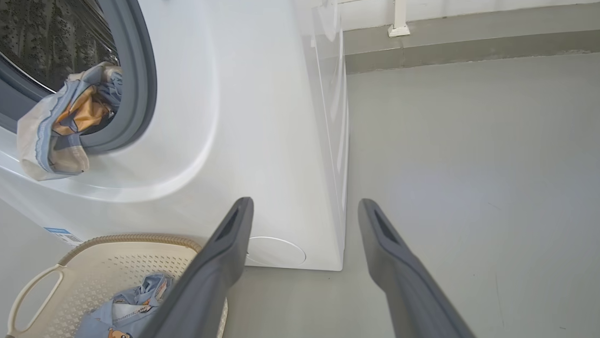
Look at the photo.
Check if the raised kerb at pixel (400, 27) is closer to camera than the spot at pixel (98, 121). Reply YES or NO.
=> NO
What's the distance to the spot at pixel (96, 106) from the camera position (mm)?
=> about 314mm
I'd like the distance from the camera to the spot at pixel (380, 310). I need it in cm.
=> about 39cm
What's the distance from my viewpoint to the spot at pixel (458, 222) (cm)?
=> about 46cm
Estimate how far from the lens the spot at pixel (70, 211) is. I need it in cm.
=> about 41cm
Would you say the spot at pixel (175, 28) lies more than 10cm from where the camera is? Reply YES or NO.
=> YES
